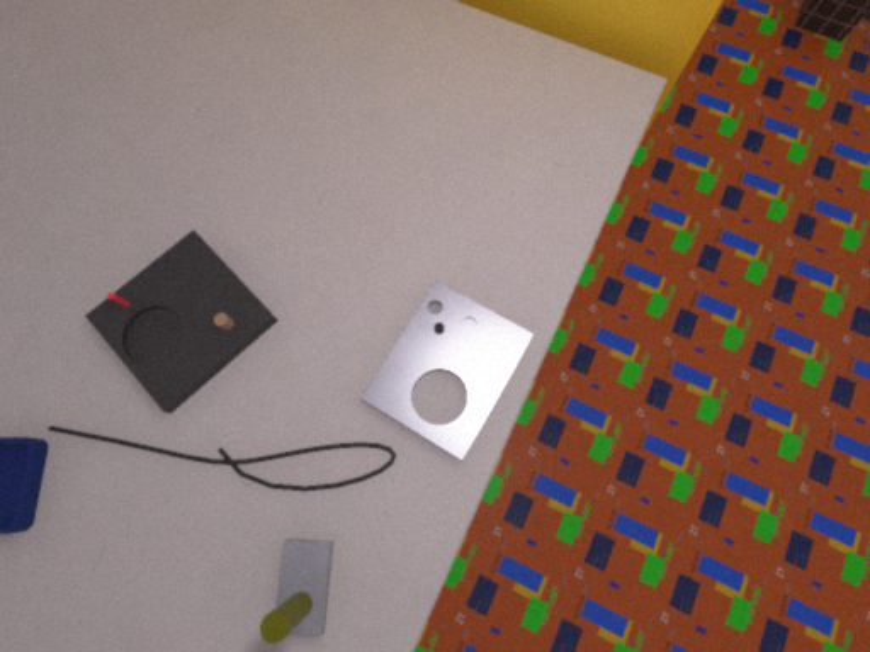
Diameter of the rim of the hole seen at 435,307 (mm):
13
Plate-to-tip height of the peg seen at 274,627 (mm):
61
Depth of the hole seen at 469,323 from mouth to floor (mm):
4
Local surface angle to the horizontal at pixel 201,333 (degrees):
0
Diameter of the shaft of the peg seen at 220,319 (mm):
11
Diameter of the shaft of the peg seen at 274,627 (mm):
17
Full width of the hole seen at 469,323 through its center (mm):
13
